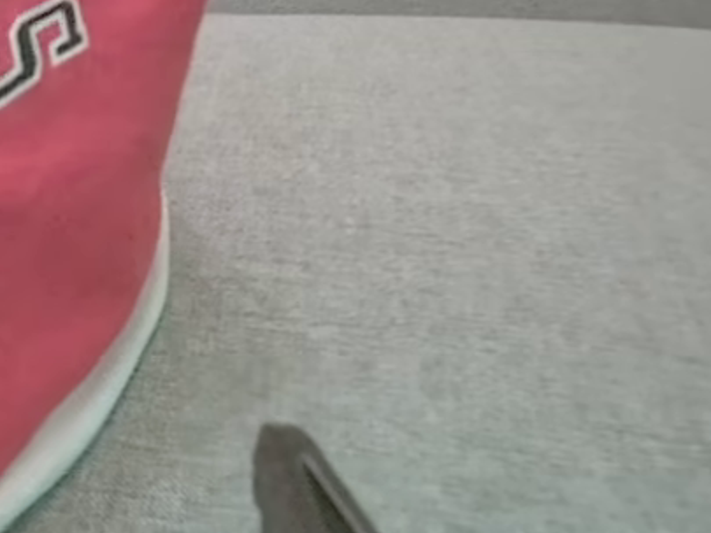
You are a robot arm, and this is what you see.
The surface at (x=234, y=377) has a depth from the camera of 0.158 m.
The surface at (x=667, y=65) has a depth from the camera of 0.297 m.
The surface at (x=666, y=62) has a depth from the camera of 0.299 m.
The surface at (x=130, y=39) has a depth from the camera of 0.141 m.
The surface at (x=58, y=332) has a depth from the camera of 0.133 m.
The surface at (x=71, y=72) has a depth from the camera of 0.133 m.
